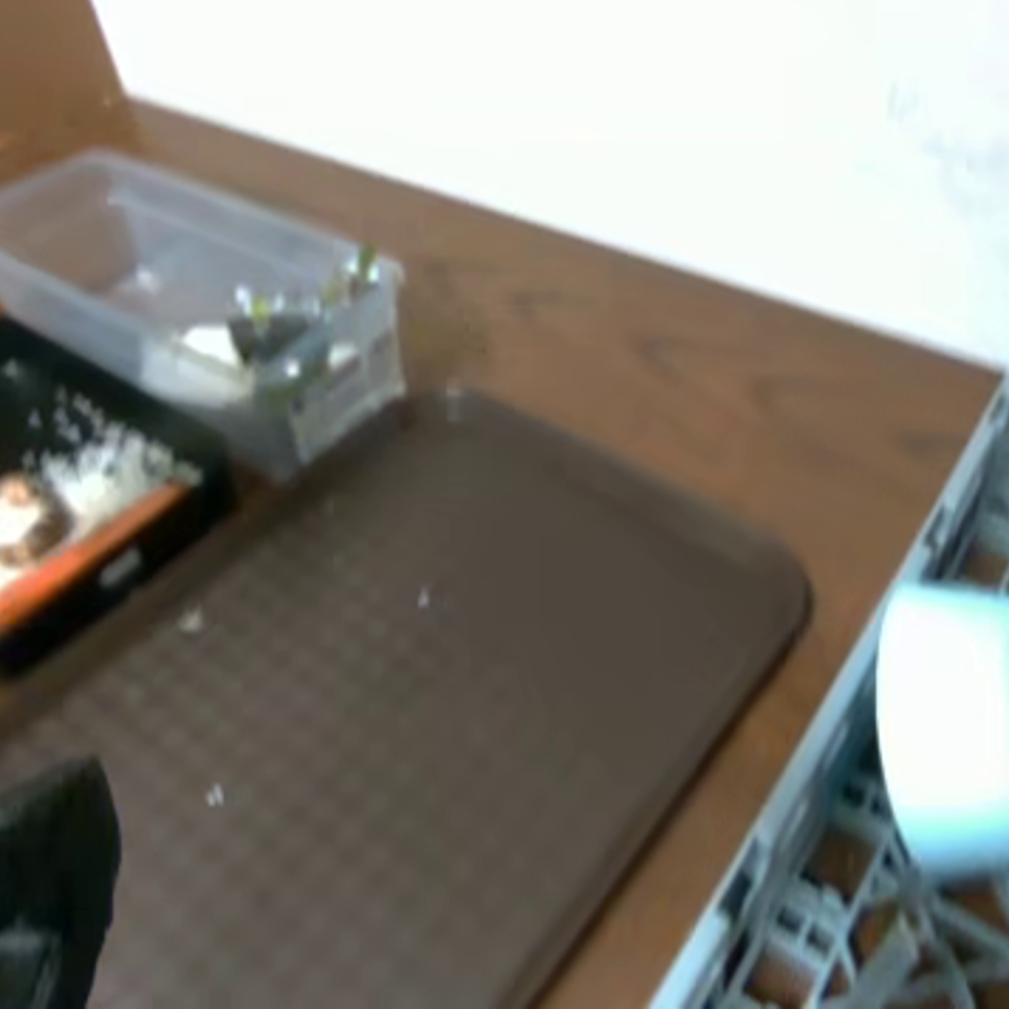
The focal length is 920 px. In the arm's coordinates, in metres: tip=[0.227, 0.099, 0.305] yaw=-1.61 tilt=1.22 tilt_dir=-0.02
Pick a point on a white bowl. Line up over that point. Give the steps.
White bowl: pixel (979, 724)
Spot straight below the gripper: below the image
Offset right in the image: about 0.125 m
Offset up in the image: about 0.129 m
Image right, in the arm's axes = (cos(yaw), sin(yaw)) = (cos(-1.61), sin(-1.61)) = (-0.039, -0.999)
Image up, in the arm's axes = (-sin(yaw), cos(yaw)) = (0.999, -0.039)
Move = offset right * image right + offset up * image up = 0.125 * (-0.039, -0.999) + 0.129 * (0.999, -0.039) = (0.124, -0.130) m
New position = tip + move = (0.227, 0.099) + (0.124, -0.130) = (0.351, -0.031) m
Distance to move = sqrt(0.124^2 + (-0.130)^2) = 0.180 m
Lined up before moving (within 0.02 m)? 0.180 >= 0.02, so no
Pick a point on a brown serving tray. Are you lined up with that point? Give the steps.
Brown serving tray: pixel (408, 702)
Spot straight below the gripper: below the image
Offset right in the image: about -0.108 m
Offset up in the image: about 0.213 m
Image right, in the arm's axes = (cos(yaw), sin(yaw)) = (cos(-1.61), sin(-1.61)) = (-0.039, -0.999)
Image up, in the arm's axes = (-sin(yaw), cos(yaw)) = (0.999, -0.039)
Move = offset right * image right + offset up * image up = -0.108 * (-0.039, -0.999) + 0.213 * (0.999, -0.039) = (0.217, 0.100) m
New position = tip + move = (0.227, 0.099) + (0.217, 0.100) = (0.444, 0.199) m
Distance to move = sqrt(0.217^2 + 0.100^2) = 0.239 m
Lined up (within 0.02 m)? 0.239 >= 0.02, so no
